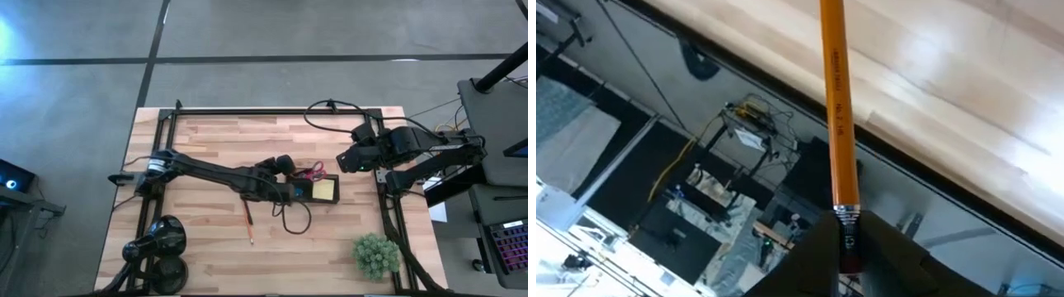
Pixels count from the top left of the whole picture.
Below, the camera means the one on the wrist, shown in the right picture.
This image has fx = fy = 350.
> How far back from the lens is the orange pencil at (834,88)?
about 10 centimeters
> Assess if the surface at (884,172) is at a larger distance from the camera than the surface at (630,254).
no
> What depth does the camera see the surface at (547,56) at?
about 393 centimeters
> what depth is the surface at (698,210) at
about 320 centimeters
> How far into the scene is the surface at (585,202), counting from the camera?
about 414 centimeters
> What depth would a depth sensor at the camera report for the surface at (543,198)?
about 402 centimeters
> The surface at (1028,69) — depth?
about 24 centimeters
